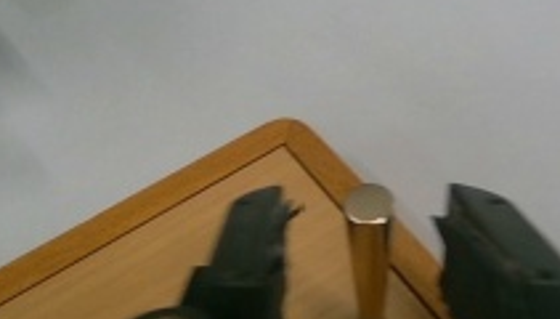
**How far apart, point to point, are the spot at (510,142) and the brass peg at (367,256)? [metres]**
Straight line: 0.101 m.

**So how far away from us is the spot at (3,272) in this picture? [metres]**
Depth: 0.131 m.

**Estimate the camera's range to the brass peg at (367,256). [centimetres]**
It's 8.4 cm away.

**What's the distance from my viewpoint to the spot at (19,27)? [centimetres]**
21.8 cm or so.

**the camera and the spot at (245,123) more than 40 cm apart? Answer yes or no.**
No

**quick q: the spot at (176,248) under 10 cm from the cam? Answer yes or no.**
No

